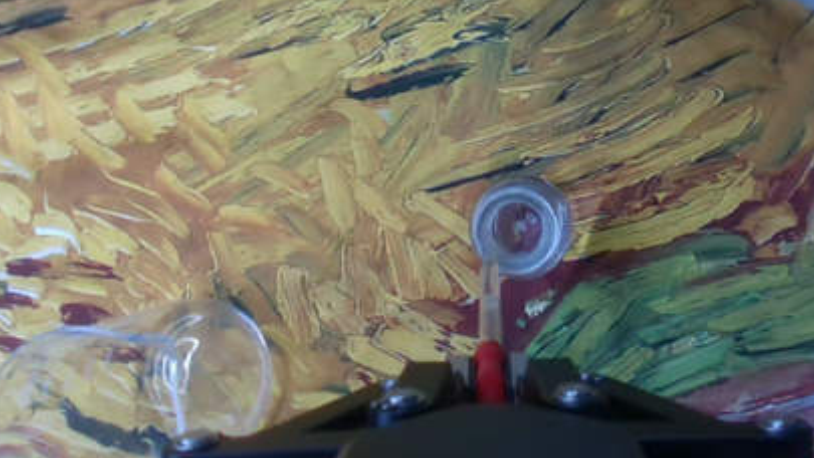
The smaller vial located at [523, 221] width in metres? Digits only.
0.042
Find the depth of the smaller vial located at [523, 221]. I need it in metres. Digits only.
0.378
